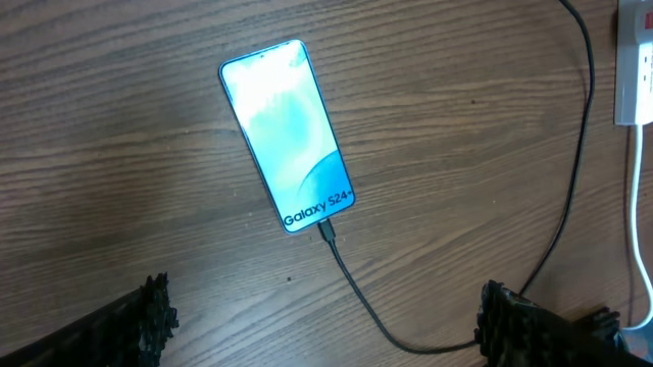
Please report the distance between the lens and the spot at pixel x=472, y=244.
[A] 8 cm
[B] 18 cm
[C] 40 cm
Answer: [C] 40 cm
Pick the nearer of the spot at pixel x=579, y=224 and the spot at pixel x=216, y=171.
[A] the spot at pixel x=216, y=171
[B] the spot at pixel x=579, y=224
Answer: [A] the spot at pixel x=216, y=171
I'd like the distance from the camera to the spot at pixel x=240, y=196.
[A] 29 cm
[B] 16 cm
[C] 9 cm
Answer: [A] 29 cm
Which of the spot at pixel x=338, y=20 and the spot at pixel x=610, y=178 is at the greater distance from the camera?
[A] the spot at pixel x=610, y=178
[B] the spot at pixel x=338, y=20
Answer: [A] the spot at pixel x=610, y=178
